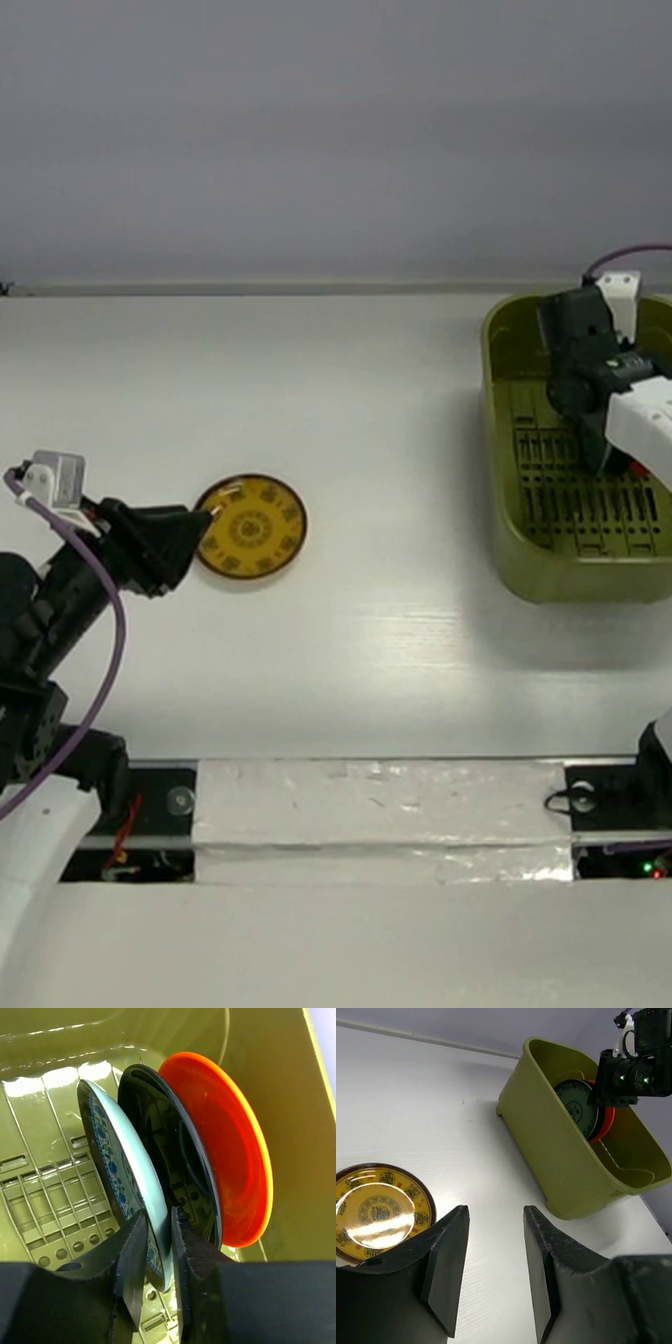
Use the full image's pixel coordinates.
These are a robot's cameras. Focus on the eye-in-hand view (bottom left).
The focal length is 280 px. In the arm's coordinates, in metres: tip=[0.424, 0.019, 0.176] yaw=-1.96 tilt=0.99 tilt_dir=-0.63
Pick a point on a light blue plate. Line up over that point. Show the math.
Light blue plate: at (116, 1162)
Spot straight below the gripper: (159, 1213)
Offset right in the picture ≈ -0.014 m
Offset up in the picture ≈ 0.036 m
Picture right, in the arm's axes = (cos(yaw), sin(yaw)) = (cos(-1.96), sin(-1.96)) = (-0.379, -0.925)
Picture up, in the arm's axes = (-sin(yaw), cos(yaw)) = (0.925, -0.379)
Move = offset right × picture right + offset up × picture up = -0.014 × (-0.379, -0.925) + 0.036 × (0.925, -0.379) = (0.039, -0.001) m
Target = tip + move = (0.424, 0.019) + (0.039, -0.001) = (0.463, 0.018) m
Distance to move = √(0.039² + (-0.001)²) = 0.039 m
Lined up before the move (within 0.02 m)? 0.039 ≥ 0.02, so no
